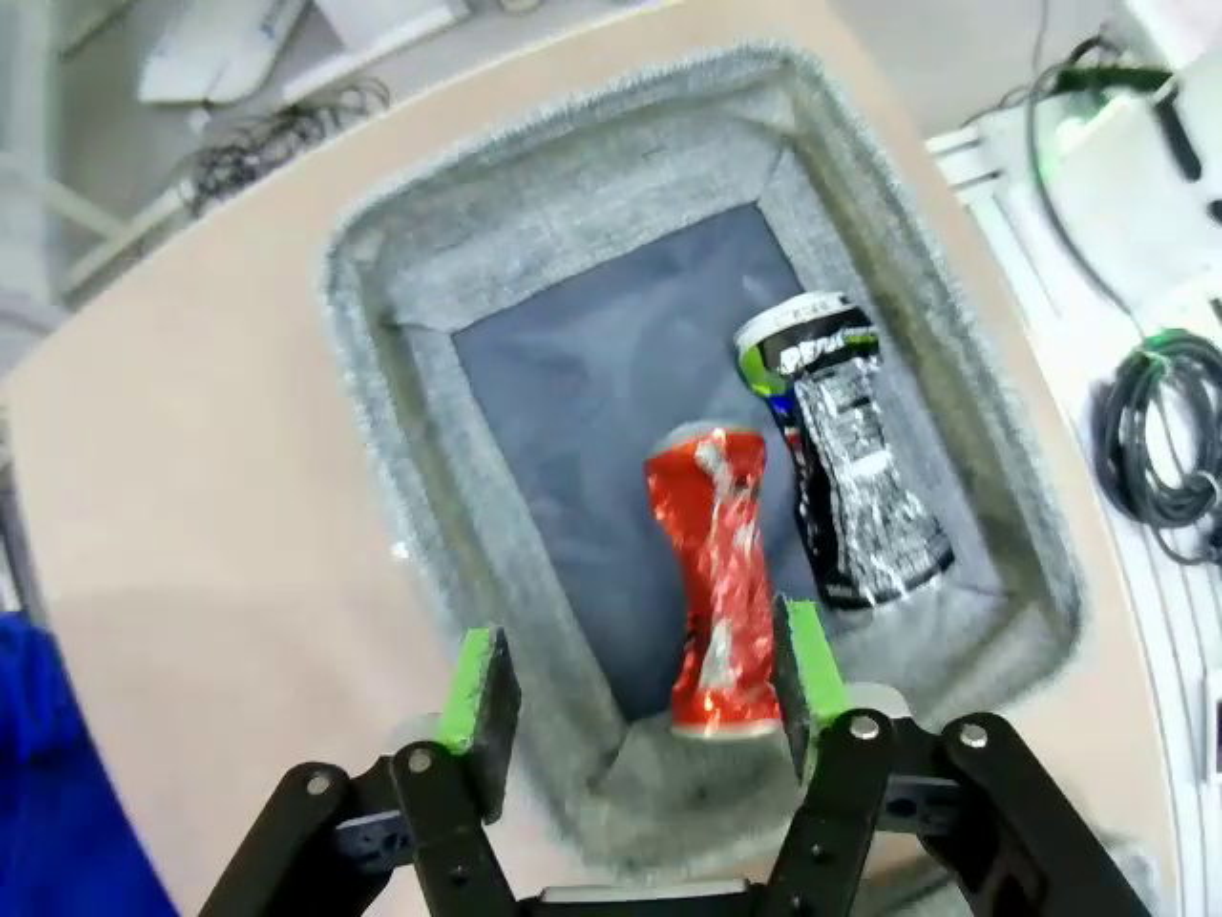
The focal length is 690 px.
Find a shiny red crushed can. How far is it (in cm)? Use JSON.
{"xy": [707, 469], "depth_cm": 26.6}
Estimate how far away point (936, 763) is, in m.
0.096
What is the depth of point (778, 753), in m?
0.283
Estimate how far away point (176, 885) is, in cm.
32.3
